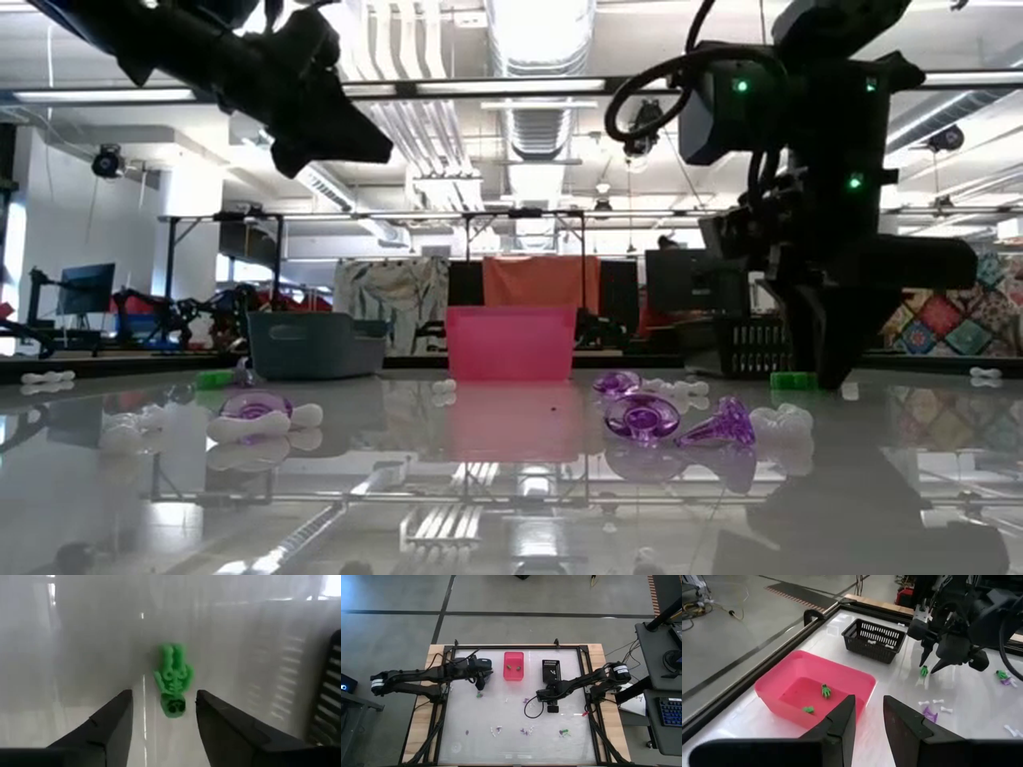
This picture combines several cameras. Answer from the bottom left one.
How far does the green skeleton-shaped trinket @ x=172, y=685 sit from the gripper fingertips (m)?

0.013

